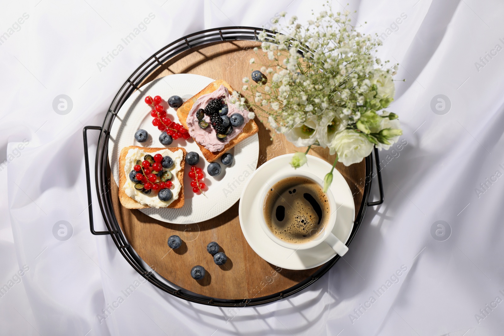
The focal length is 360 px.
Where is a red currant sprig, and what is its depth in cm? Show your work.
Position in the image: (165, 119)
Endpoints: (145, 97), (185, 139)
Apparent size = sqrt((185 - 145)**2 + (139 - 97)**2) = 58 px
Actual size ~ 7.8 cm
Distance from the camera = focal length * actual size / apparent size = 360 * 7.8 / 58 = 48.4 cm
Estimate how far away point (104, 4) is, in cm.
57.3
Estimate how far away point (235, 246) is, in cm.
49.3
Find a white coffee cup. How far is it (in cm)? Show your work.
Position in the image: (320, 235)
Endpoints: (271, 178), (341, 256)
Apparent size = sqrt((341 - 271)**2 + (256 - 178)**2) = 105 px
Actual size ~ 11.7 cm
Distance from the camera = focal length * actual size / apparent size = 360 * 11.7 / 105 = 40.1 cm
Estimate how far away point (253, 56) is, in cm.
49.3
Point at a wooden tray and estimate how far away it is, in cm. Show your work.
Position in the image: (227, 224)
Endpoints: (213, 297), (233, 41)
Apparent size = sqrt((233 - 213)**2 + (297 - 41)**2) = 257 px
Actual size ~ 34.8 cm
Distance from the camera = focal length * actual size / apparent size = 360 * 34.8 / 257 = 48.7 cm
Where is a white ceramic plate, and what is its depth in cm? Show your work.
Position in the image: (215, 185)
Endpoints: (131, 94), (230, 206)
Apparent size = sqrt((230 - 131)**2 + (206 - 94)**2) = 149 px
Actual size ~ 20.1 cm
Distance from the camera = focal length * actual size / apparent size = 360 * 20.1 / 149 = 48.6 cm
